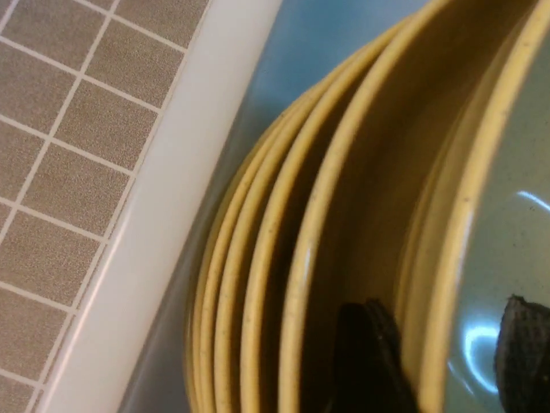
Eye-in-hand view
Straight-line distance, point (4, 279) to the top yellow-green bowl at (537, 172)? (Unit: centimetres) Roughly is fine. 26 centimetres
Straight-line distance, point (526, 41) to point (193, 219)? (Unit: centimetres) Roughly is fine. 9 centimetres
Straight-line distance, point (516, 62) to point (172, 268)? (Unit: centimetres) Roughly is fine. 10 centimetres
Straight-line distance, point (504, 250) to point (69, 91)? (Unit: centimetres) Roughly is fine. 24 centimetres
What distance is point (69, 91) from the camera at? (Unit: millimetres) 298 millimetres
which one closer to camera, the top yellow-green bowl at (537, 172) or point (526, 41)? point (526, 41)
